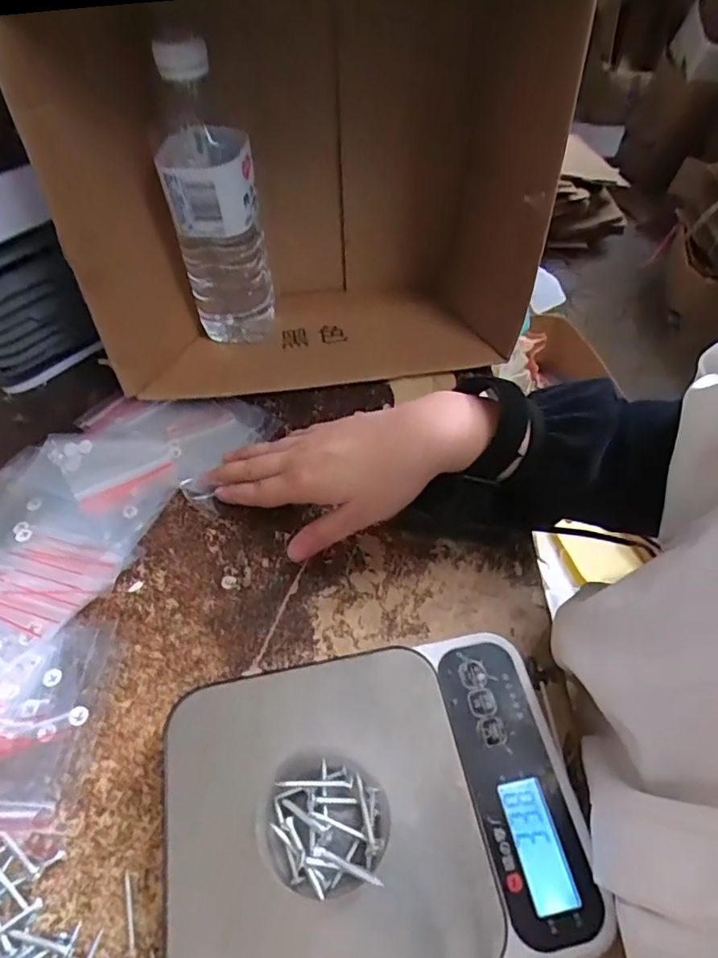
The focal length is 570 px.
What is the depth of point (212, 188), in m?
0.399
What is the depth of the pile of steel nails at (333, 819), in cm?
24.7
